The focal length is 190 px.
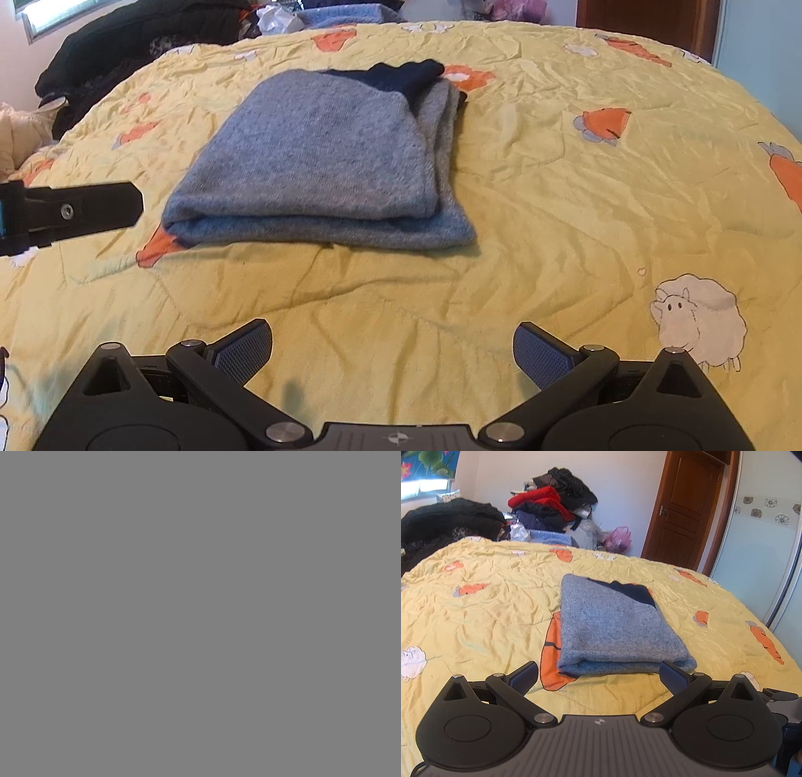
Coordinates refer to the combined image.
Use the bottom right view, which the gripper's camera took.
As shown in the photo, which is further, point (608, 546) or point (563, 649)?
point (608, 546)

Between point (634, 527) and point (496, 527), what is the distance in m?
1.991

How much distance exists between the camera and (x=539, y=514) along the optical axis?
59.65 inches

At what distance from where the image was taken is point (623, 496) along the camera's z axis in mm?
2088

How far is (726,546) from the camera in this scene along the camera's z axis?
1.208 m

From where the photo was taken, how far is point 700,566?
2481 millimetres

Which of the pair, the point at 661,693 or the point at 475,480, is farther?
the point at 475,480

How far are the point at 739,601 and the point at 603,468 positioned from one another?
2.288 meters

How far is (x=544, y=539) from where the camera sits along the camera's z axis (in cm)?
89.6

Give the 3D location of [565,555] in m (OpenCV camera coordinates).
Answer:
(-0.125, -0.225, 0.654)

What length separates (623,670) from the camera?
0.835ft

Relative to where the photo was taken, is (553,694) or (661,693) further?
(661,693)

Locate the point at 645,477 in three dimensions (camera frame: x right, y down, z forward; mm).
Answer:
(608, -1849, 1927)

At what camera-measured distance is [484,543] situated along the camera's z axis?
62.1 centimetres

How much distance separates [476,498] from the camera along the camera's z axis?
6.494 feet

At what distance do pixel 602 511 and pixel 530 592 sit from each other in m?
2.258

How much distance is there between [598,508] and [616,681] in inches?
97.10
